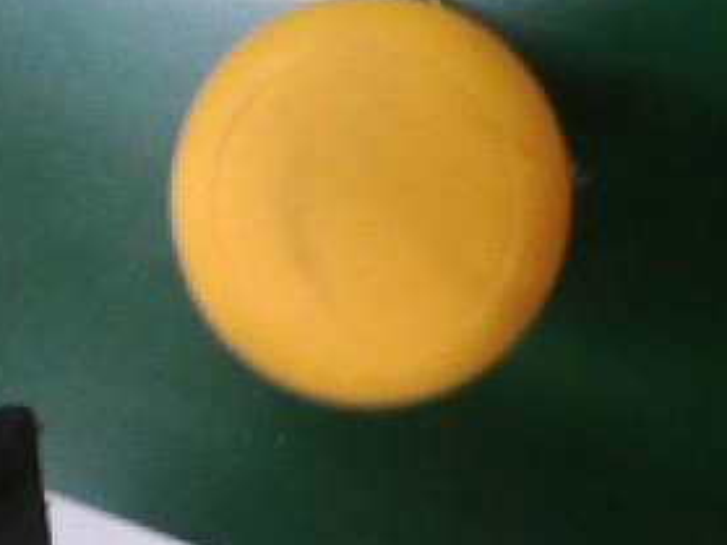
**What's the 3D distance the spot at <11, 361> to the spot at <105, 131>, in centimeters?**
around 3.9 cm

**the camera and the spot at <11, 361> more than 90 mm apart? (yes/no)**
yes

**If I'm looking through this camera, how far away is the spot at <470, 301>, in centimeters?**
around 13.8 cm

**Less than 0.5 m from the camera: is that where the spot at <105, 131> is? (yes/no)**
yes

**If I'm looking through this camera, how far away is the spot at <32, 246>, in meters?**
around 0.202 m

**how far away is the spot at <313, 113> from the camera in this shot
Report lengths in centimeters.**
around 13.8 cm

